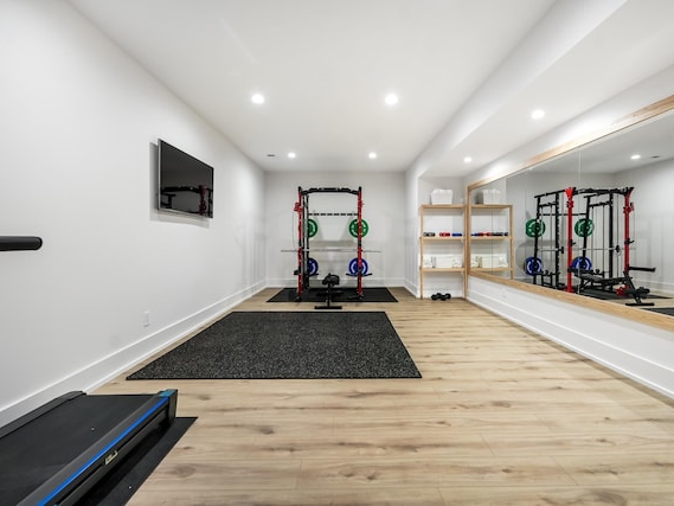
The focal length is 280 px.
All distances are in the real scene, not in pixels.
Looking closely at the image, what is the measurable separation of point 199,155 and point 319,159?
2.45 meters

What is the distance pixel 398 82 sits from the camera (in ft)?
9.23

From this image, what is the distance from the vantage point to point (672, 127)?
1893 millimetres

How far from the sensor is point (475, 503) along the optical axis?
3.68 feet

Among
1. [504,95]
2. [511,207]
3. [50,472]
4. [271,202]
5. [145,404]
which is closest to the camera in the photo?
[50,472]

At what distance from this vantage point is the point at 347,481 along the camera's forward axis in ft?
4.10

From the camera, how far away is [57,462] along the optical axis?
1.22 meters

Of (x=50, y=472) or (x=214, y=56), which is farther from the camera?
(x=214, y=56)

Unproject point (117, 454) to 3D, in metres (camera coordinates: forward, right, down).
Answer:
(1.31, -1.00, 0.93)

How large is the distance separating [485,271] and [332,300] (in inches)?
108

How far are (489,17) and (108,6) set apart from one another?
2728mm

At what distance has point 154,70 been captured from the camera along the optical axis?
272cm

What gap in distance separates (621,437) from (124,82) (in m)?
4.31

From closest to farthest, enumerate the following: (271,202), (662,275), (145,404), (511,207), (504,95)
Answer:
(145,404), (662,275), (504,95), (511,207), (271,202)

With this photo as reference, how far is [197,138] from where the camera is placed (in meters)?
3.54

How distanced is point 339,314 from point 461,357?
198 centimetres

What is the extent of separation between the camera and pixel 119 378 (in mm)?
2267

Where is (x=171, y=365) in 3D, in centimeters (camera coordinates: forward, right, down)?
(246, -143, 98)

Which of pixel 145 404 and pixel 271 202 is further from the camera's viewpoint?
pixel 271 202

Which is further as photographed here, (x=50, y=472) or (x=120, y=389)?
(x=120, y=389)

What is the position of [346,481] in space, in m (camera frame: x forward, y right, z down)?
(1.25, 0.05, 1.04)

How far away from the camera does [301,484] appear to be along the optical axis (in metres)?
1.25

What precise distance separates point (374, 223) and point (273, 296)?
2839 mm
